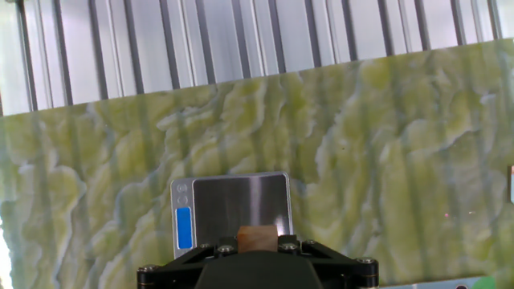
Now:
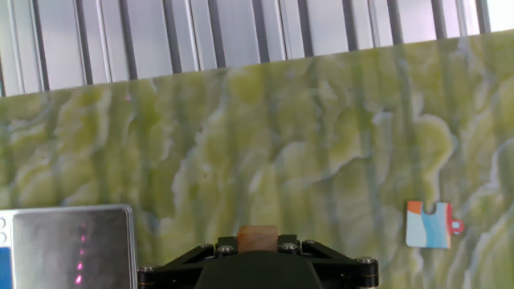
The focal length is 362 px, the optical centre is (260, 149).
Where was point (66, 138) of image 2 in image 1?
[230, 121]
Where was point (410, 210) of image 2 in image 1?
[513, 174]
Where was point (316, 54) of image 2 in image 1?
[431, 48]
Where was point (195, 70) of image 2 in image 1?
[333, 64]
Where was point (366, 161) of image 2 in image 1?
[476, 134]
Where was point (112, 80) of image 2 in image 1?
[266, 74]
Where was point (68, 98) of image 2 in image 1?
[231, 89]
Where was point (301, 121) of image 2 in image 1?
[421, 103]
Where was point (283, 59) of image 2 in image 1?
[405, 53]
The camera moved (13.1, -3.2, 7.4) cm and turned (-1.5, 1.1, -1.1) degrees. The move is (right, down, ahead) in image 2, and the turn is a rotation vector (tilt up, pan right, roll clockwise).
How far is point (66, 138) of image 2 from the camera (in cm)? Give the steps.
In image 1: (230, 121)
Lens distortion: small
Without the rotation = (230, 121) rotated by (1.5, -1.1, 1.1) degrees = (224, 111)
Parallax in x = 224 − 66 = 158 px
Pixels from centre = 224 − 260 = -36 px
Depth = (focal length × move right − pixels from centre × move ahead) ÷ parallax = (362 × 13.1 − (-36) × 7.4) ÷ 158 = (4742.2 − (-266.4)) ÷ 158 = 5008.6 ÷ 158 = 31.7 cm
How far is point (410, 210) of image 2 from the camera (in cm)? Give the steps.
In image 1: (513, 174)
Lens distortion: small
Without the rotation = (513, 174) rotated by (1.5, -1.1, 1.1) degrees = (502, 169)
Parallax in x = 502 − 410 = 92 px
Pixels from centre = 502 − 260 = 242 px
Depth = (focal length × move right − pixels from centre × move ahead) ÷ parallax = (362 × 13.1 − 242 × 7.4) ÷ 92 = (4742.2 − 1790.8) ÷ 92 = 2951.4 ÷ 92 = 32.1 cm
